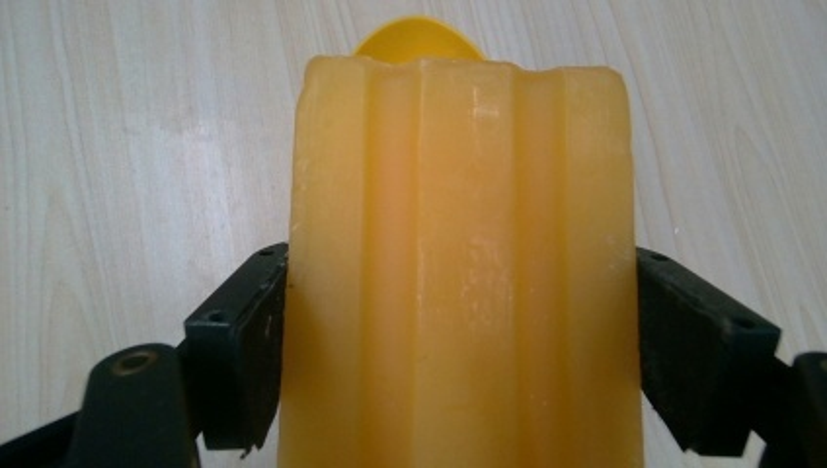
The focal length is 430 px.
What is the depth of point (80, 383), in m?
0.191
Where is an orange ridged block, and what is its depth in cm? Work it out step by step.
Position in the image: (461, 318)
Edges: (291, 262), (632, 262)
Size in pixels = 632 − 291 = 341 px
Physical size ≈ 6.7 cm
Depth = focal length × physical size ÷ size in pixels = 430 × 6.7 ÷ 341 = 8.4 cm
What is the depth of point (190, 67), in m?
0.215
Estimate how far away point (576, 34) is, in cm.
23.2
